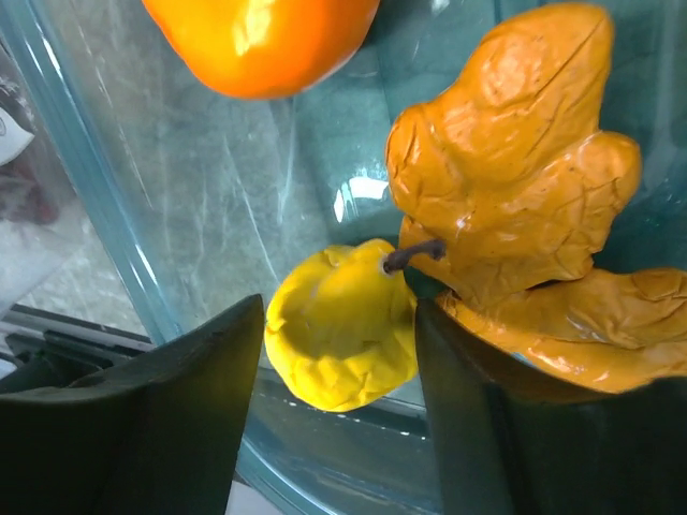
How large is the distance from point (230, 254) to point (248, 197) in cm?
4.3

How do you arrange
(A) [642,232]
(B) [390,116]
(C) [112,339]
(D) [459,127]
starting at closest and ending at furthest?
1. (D) [459,127]
2. (A) [642,232]
3. (B) [390,116]
4. (C) [112,339]

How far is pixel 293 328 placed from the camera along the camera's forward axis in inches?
5.78

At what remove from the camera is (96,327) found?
374mm

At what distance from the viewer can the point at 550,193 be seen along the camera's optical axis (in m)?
0.109

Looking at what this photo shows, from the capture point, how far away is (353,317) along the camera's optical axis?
143 mm

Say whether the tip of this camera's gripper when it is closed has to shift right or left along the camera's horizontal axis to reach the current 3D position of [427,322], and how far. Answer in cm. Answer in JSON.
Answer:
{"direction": "right", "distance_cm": 2.7}

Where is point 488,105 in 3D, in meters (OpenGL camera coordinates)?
(0.033, 0.036, -0.102)

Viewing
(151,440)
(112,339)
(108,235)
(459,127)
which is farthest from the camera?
(112,339)

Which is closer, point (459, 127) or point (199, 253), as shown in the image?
point (459, 127)

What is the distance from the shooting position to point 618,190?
0.342ft

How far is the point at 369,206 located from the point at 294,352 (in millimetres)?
70

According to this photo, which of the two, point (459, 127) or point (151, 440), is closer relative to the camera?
point (151, 440)

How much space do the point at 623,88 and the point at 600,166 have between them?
38mm

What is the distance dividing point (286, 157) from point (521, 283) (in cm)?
11.5

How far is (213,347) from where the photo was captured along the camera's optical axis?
0.098m

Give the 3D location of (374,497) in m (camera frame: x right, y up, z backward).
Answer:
(0.015, -0.163, -0.281)

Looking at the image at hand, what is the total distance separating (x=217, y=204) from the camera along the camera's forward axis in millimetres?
225

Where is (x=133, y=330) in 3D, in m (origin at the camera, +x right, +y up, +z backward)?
(-0.179, -0.062, -0.343)

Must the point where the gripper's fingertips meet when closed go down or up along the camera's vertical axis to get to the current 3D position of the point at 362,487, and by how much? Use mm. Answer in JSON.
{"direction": "down", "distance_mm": 138}

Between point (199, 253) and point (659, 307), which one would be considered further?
point (199, 253)

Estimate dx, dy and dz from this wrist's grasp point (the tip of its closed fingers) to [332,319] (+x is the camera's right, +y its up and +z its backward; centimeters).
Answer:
(-0.1, -0.3, 0.5)

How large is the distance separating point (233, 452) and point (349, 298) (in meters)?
0.058

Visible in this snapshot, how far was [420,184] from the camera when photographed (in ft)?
0.409

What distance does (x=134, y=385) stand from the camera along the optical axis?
7.2cm

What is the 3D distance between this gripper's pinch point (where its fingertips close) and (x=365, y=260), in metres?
0.020

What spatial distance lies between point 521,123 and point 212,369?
9.2 cm
